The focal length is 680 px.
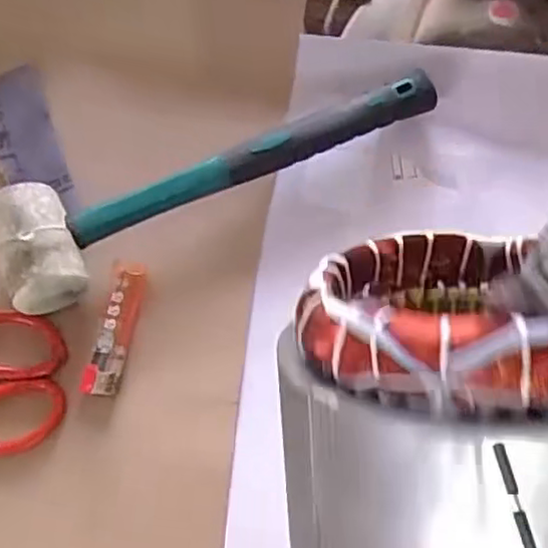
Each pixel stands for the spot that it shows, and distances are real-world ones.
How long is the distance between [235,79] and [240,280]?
5.36 inches

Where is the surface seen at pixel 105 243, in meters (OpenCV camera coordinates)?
(-0.102, -0.018, 0.422)

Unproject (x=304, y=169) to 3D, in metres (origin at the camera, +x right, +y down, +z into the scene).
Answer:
(0.020, -0.066, 0.436)

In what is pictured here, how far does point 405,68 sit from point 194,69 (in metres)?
0.140

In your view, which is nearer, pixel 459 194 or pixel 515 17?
pixel 459 194

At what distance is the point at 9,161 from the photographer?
455 millimetres

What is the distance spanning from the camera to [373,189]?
1.460ft

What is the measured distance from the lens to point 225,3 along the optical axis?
17.71 inches

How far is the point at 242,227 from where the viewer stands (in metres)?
0.444

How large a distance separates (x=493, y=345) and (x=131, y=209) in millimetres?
264

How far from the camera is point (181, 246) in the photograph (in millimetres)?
438

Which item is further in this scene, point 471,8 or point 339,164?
point 471,8

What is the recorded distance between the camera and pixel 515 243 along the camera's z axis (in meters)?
0.320

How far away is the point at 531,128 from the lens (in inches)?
17.77

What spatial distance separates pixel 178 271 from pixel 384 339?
9.12 inches

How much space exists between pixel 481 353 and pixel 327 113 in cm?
25.8

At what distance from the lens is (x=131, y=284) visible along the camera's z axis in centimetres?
42.6

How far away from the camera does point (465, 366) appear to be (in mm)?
221

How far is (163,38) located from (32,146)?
112mm

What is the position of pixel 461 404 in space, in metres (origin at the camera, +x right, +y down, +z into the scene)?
(0.063, 0.044, 0.223)

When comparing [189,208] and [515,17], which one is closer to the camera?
[189,208]
